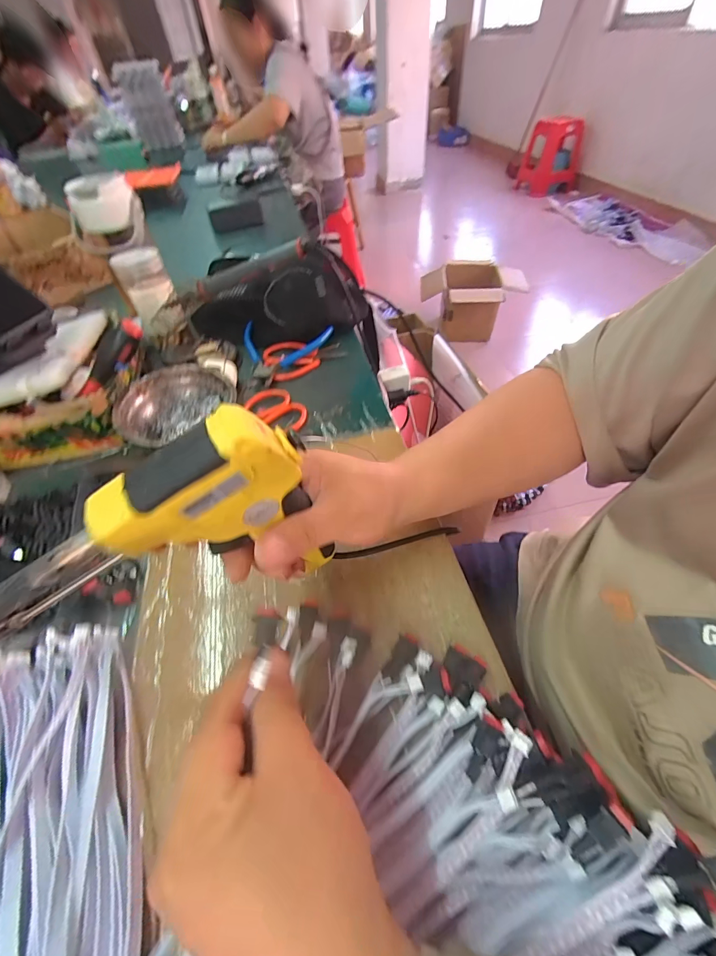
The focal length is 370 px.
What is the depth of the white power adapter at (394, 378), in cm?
58.9
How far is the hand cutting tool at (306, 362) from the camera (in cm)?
52.0
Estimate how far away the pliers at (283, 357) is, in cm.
51.8
